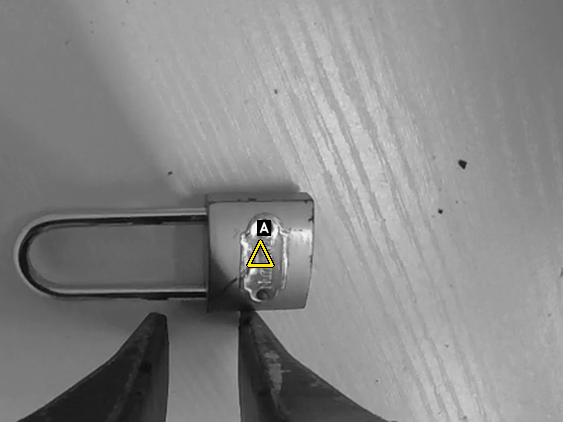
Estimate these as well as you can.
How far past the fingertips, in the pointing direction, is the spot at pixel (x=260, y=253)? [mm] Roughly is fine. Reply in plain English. 6 millimetres along the approach axis.
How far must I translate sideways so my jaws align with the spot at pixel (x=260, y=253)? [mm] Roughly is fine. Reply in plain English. 15 millimetres to the right, approximately.
